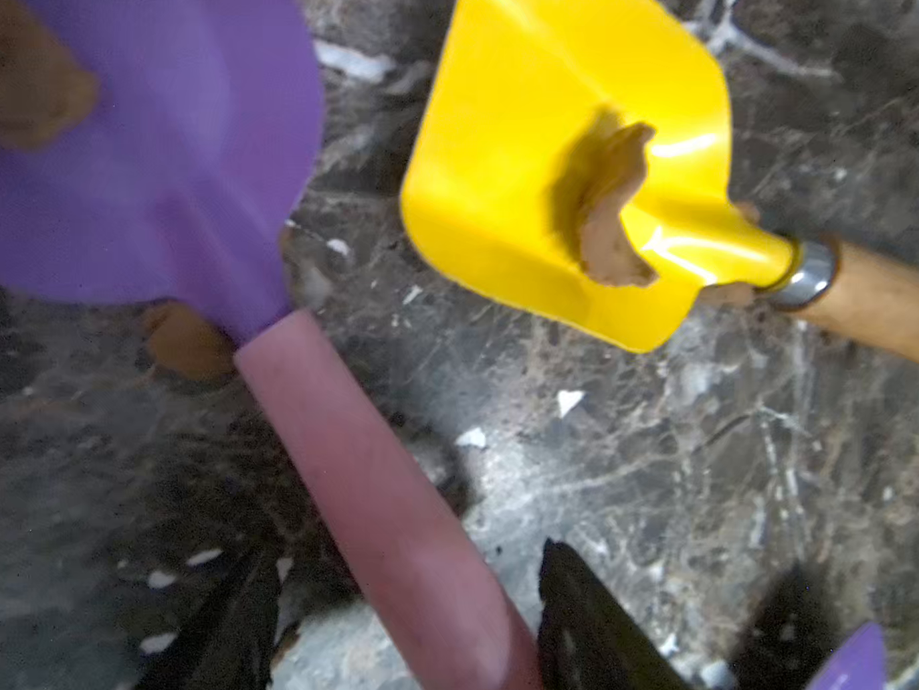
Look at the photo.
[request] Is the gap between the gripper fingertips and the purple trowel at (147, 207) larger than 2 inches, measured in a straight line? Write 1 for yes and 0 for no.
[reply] 1
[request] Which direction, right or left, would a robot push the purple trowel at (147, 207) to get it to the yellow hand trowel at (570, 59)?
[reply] right
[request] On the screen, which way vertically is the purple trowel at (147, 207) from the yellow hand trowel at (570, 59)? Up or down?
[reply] down
